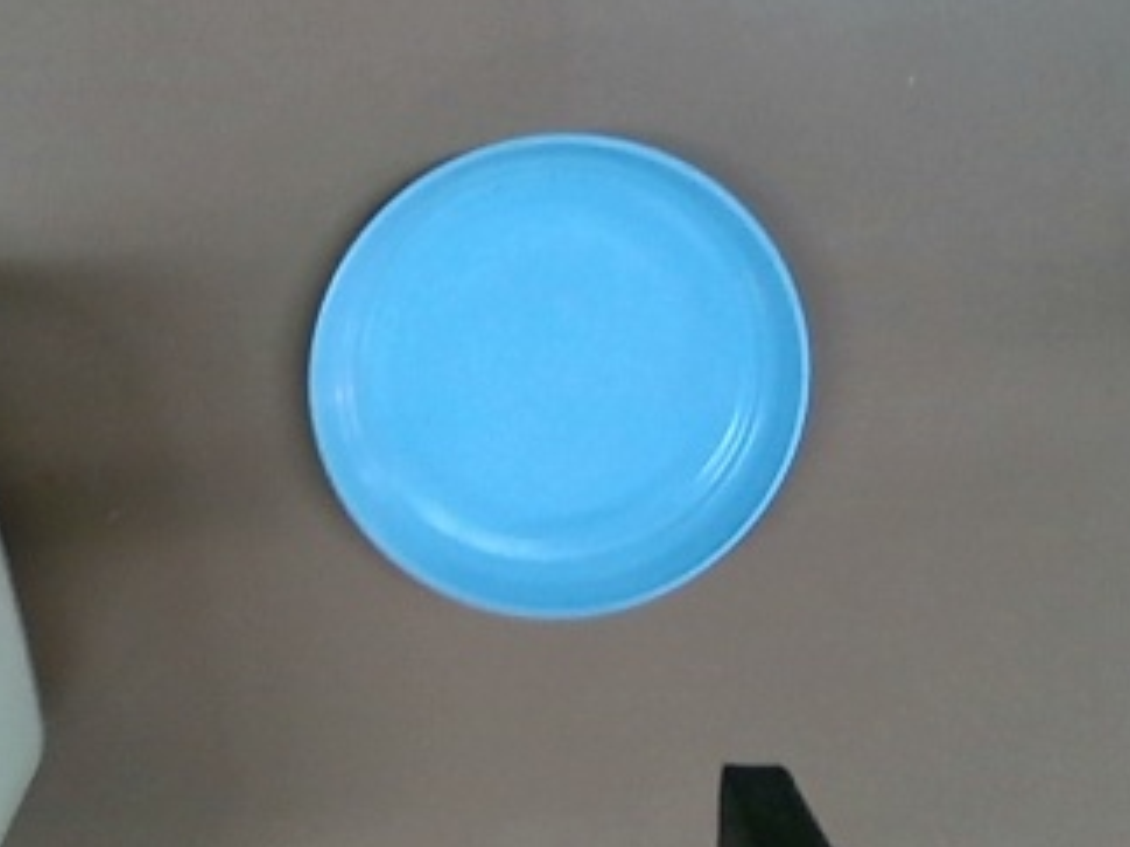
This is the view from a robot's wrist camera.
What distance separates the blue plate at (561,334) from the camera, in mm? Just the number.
549
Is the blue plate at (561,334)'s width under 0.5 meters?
Yep
